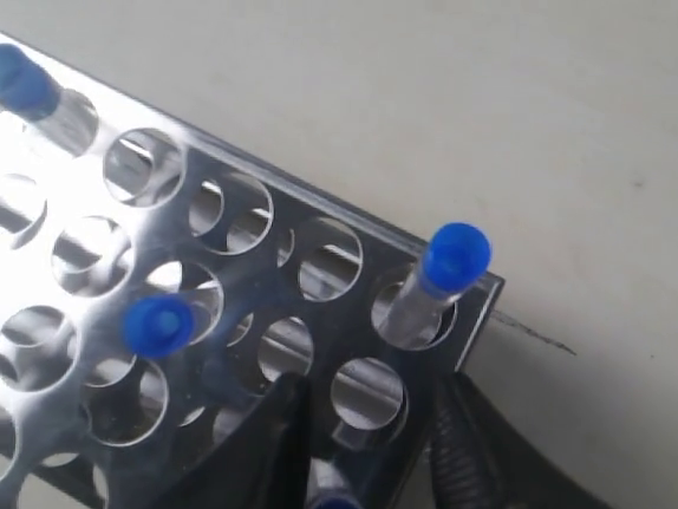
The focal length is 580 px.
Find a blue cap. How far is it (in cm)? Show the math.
Pixel: (158, 324)
Opposite edges: (158, 297), (158, 357)
Size in the image = 357 - 297 = 60 px
True size ≈ 1.1 cm
Distance = focal length · true size / size in the image = 580 · 1.1 / 60 = 10.6 cm
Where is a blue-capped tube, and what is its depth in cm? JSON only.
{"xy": [455, 259], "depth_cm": 10.7}
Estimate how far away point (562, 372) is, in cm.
22.1
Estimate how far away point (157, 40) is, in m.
0.253
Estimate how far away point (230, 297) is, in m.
0.144
